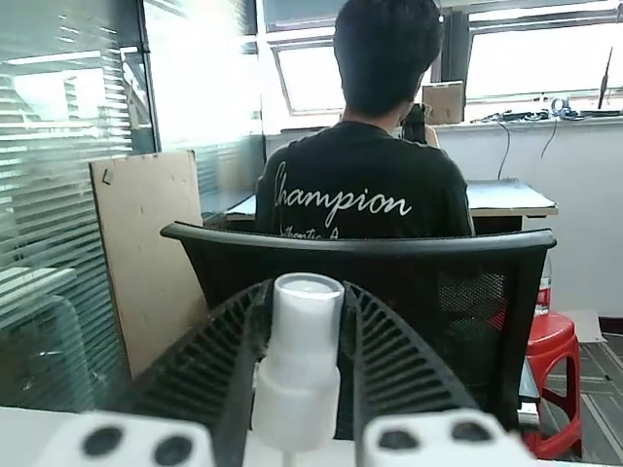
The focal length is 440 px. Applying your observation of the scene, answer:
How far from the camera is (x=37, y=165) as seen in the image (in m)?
1.000

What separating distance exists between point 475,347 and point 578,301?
5.834 feet

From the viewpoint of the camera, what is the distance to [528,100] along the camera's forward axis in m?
2.029

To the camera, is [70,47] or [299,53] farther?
[299,53]

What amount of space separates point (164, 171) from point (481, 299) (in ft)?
3.565

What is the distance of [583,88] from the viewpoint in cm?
198.4

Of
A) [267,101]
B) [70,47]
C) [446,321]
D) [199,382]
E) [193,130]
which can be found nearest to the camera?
[199,382]

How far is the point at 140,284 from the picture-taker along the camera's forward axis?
1.234 meters

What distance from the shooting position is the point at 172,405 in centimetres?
8.6

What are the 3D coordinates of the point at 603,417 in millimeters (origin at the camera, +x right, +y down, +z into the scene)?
(972, 634, 1510)

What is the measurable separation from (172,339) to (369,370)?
1.383m

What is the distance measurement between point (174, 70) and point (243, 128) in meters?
0.524

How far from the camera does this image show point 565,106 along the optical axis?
6.579ft

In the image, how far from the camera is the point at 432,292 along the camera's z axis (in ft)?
1.865

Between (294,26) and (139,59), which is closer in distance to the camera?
(139,59)

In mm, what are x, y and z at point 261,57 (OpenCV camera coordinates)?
(-302, -894, 2233)

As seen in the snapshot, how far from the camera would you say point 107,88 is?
1220 millimetres

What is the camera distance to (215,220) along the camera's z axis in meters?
1.707

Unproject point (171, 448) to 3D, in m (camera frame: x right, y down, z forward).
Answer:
(-0.024, 0.035, 0.072)

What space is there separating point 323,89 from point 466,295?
6.096ft

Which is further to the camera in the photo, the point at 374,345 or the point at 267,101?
the point at 267,101

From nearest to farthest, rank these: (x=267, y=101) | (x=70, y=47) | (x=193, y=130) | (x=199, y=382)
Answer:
(x=199, y=382)
(x=70, y=47)
(x=193, y=130)
(x=267, y=101)

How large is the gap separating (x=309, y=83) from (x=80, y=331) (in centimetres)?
161.3
